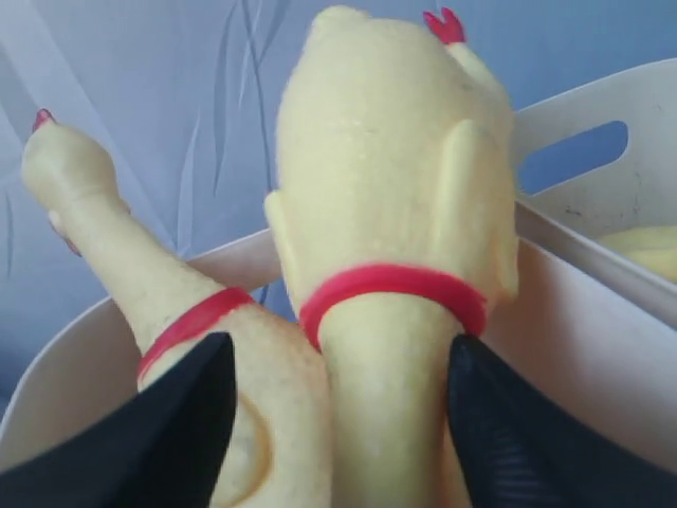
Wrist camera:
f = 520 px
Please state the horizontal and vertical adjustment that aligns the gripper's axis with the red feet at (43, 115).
left by 13.8 cm; up by 3.6 cm
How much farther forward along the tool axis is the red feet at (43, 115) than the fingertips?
approximately 14.6 cm
